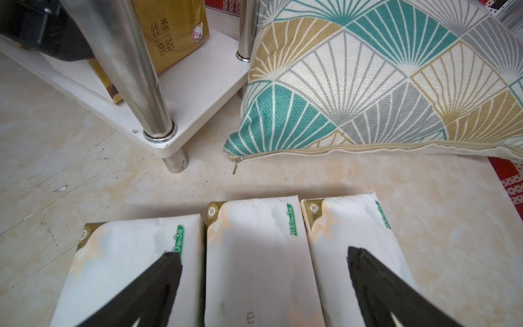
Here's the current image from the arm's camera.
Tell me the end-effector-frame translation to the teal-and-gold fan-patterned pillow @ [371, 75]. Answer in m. 0.092 metres to the right, 0.079 metres up, 0.111 metres forward
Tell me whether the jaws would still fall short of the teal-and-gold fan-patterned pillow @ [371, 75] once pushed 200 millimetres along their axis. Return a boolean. False
